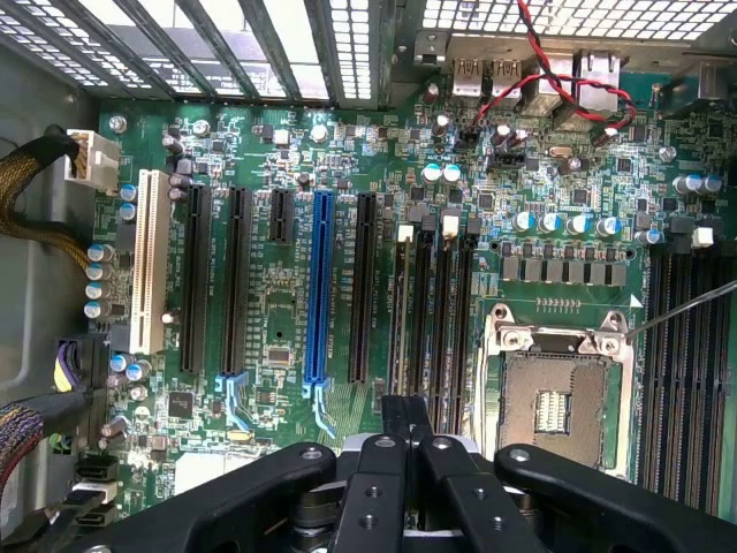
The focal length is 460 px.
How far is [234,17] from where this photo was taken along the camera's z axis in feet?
0.496

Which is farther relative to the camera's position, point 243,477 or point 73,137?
point 73,137

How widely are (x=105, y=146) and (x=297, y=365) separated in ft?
0.450

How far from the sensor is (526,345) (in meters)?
0.219

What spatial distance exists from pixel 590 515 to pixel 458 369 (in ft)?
0.424

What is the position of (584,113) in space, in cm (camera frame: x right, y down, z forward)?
(9.4, -7.3, 19.5)

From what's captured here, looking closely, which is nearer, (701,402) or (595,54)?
(595,54)

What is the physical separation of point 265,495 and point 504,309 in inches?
6.25

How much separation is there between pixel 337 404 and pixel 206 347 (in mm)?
71

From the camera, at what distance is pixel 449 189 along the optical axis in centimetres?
22.2

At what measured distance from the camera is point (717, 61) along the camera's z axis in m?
0.194

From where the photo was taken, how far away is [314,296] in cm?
21.4

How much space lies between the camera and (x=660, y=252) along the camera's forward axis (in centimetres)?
21.3

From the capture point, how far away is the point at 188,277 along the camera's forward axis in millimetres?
217

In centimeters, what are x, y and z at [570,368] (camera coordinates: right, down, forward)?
(9.8, 4.2, 21.9)

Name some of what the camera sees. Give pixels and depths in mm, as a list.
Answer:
- empty processor socket (557, 398): 220 mm

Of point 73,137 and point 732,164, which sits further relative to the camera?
point 732,164

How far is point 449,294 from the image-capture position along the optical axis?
0.219m
